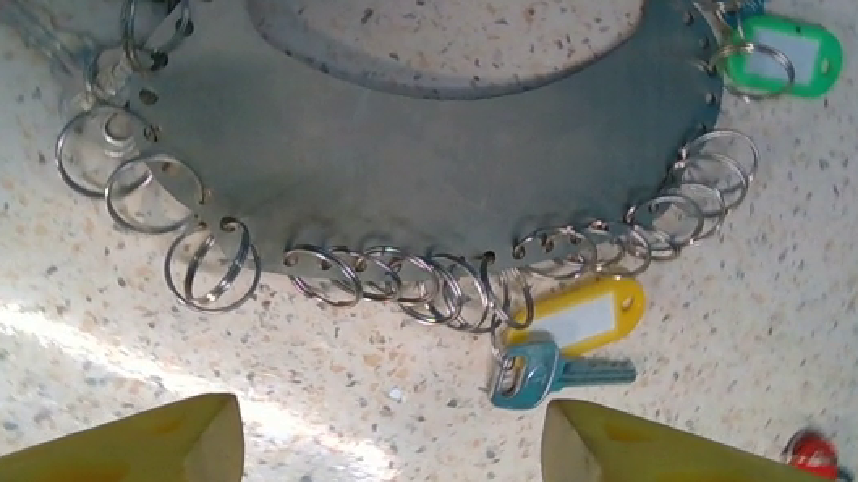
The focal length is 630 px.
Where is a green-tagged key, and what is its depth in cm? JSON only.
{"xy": [810, 46], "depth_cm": 20.4}
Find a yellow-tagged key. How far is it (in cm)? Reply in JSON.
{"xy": [594, 314], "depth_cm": 19.9}
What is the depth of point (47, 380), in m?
0.16
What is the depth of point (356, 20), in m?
0.16
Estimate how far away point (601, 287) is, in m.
0.20
